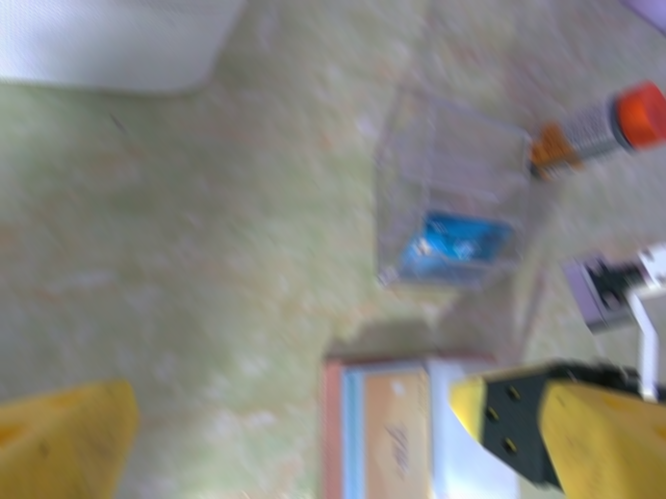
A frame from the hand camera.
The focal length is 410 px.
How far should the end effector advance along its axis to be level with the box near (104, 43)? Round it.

13 centimetres.

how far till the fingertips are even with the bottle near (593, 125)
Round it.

30 centimetres.

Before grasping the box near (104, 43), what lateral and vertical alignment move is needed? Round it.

11 centimetres to the left, 6 centimetres up.

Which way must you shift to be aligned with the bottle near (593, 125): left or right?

Right.

